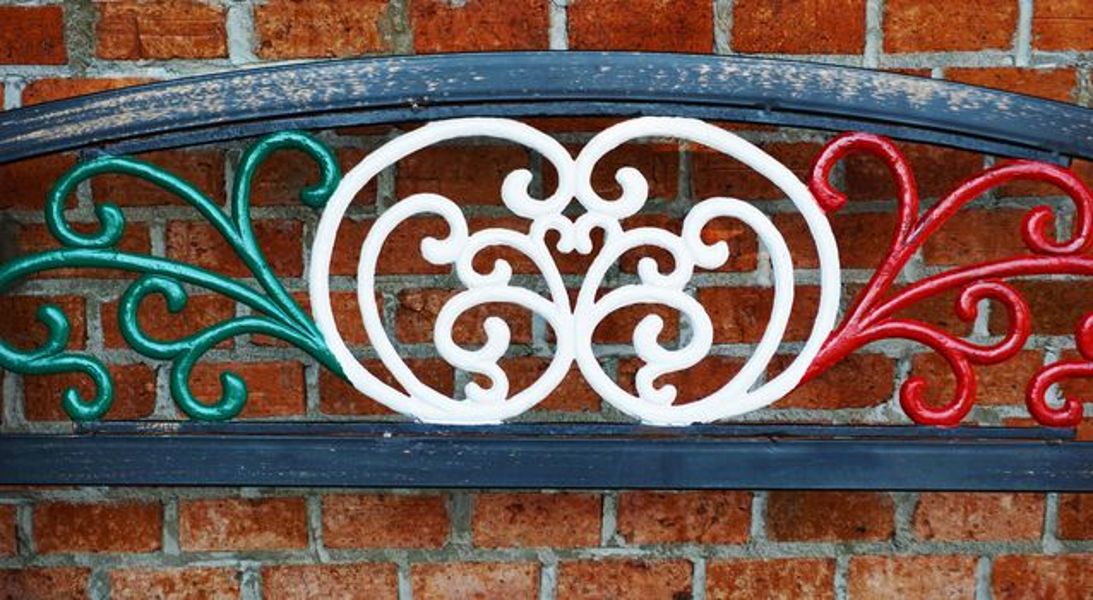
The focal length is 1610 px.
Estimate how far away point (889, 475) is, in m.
1.829
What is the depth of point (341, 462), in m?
1.822
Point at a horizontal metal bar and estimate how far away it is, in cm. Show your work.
Location: (574, 427)
Opposite edges: (74, 427), (1068, 434)
Size in pixels = √((1068 - 74)² + (434 - 427)²) = 994 px
Actual size ≈ 113.4 cm
Distance from the camera = focal length · actual size / size in pixels = 1610 · 113.4 / 994 = 183.7 cm
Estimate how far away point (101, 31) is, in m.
1.938
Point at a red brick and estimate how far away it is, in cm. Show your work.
Location: (924, 167)
Opposite edges: (845, 186), (982, 162)
Size in pixels = √((982 - 845)² + (186 - 162)²) = 139 px
Actual size ≈ 17.1 cm
Distance from the camera = focal length · actual size / size in pixels = 1610 · 17.1 / 139 = 198.1 cm
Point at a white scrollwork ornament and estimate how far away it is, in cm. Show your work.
Location: (586, 302)
Opposite edges: (309, 276), (838, 276)
Size in pixels = 838 - 309 = 529 px
Actual size ≈ 59.5 cm
Distance from the camera = focal length · actual size / size in pixels = 1610 · 59.5 / 529 = 181.1 cm
